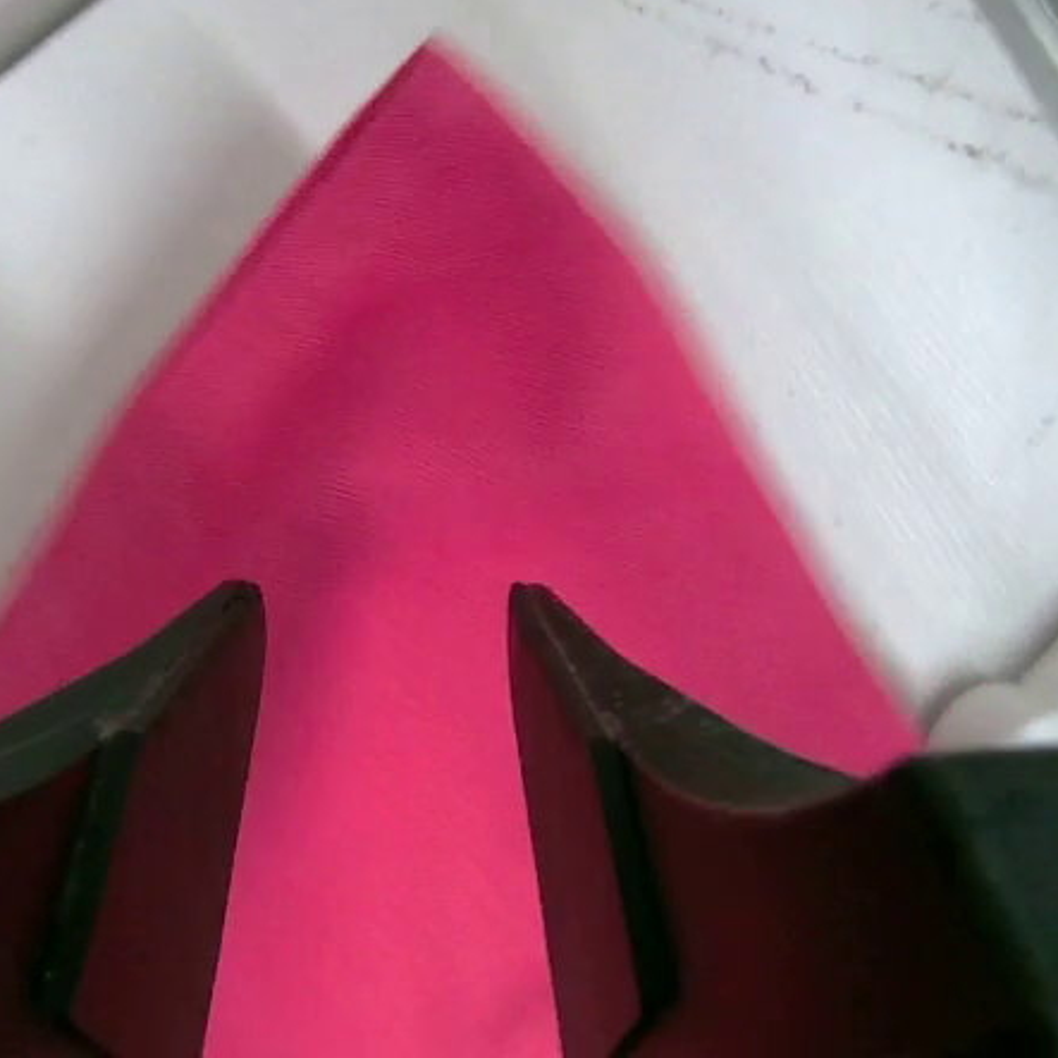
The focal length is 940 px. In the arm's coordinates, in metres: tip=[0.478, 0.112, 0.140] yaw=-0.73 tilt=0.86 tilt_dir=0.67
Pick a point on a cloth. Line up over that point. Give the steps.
Cloth: pixel (404, 474)
Where the gripper would land: (325, 541)
Offset right in the picture ≈ 0.022 m
Offset up in the picture ≈ 0.017 m
Picture right, in the arm's axes = (cos(yaw), sin(yaw)) = (cos(-0.73), sin(-0.73)) = (0.745, -0.667)
Picture up, in the arm's axes = (-sin(yaw), cos(yaw)) = (0.667, 0.745)
Move = offset right × picture right + offset up × picture up = 0.022 × (0.745, -0.667) + 0.017 × (0.667, 0.745) = (0.028, -0.002) m
Target = tip + move = (0.478, 0.112) + (0.028, -0.002) = (0.506, 0.110) m
Length of the move = √(0.028² + (-0.002)²) = 0.028 m
Lined up already (within 0.02 m)? 0.028 ≥ 0.02, so no
